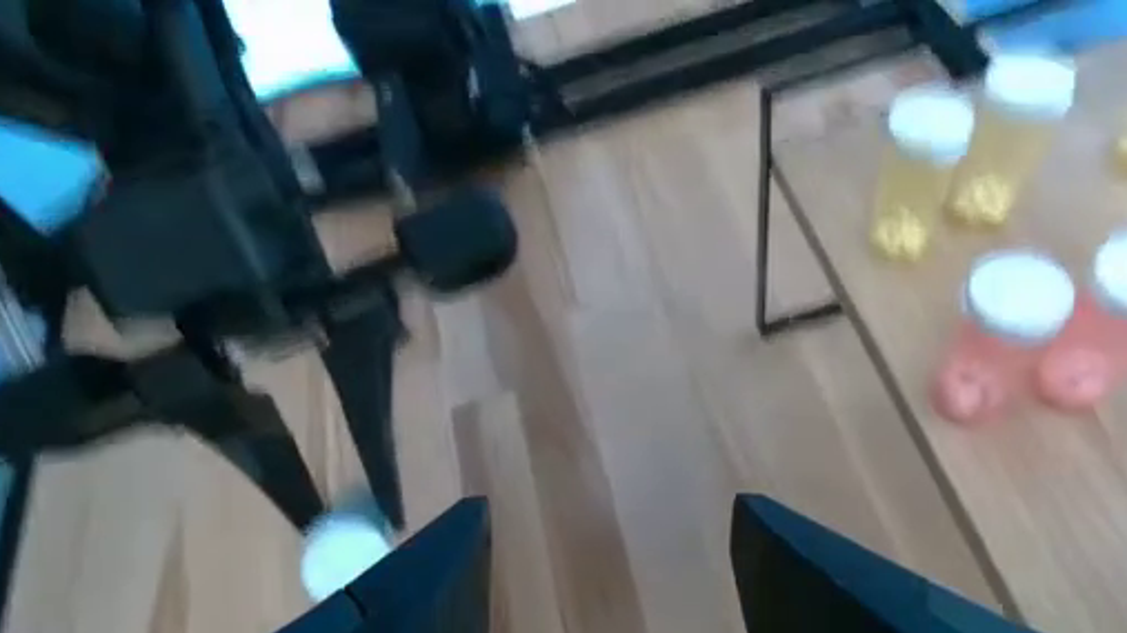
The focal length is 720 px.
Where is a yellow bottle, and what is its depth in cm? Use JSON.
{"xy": [1025, 98], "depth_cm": 23.9}
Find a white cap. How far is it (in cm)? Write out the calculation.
Pixel: (932, 114)
Edges: (890, 110), (971, 134)
Apparent size = √((971 − 890)² + (134 − 110)²) = 84 px
Actual size ≈ 2.7 cm
Distance = focal length × actual size / apparent size = 720 × 2.7 / 84 = 23.1 cm
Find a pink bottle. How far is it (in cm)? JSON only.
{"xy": [1021, 292], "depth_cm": 20.1}
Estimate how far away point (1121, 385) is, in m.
0.24
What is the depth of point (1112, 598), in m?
0.21
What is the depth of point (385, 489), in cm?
25.1
